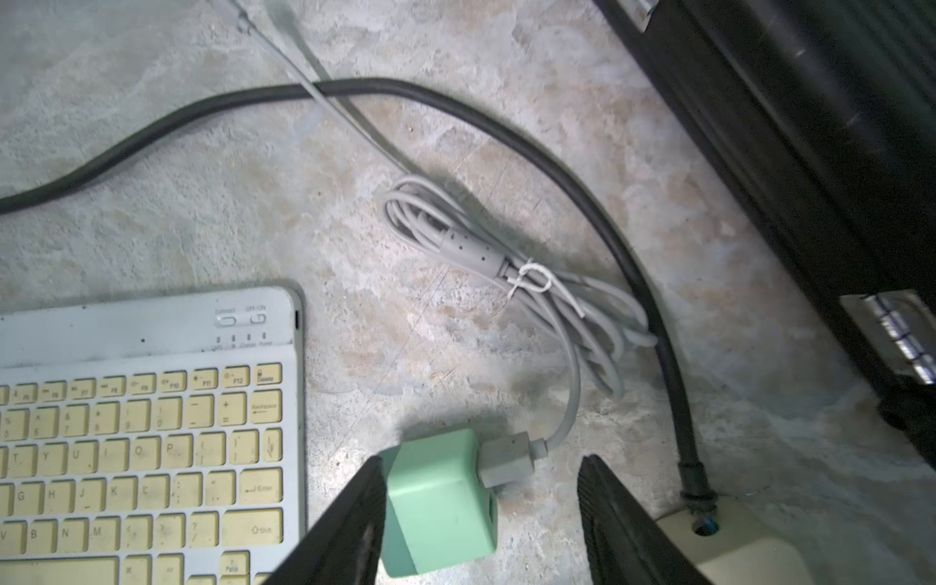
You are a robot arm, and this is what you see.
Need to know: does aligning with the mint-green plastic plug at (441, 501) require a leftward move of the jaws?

yes

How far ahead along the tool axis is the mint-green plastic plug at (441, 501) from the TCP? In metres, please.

~0.016 metres

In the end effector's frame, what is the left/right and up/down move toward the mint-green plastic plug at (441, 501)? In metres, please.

0.014 metres to the left, 0.036 metres down

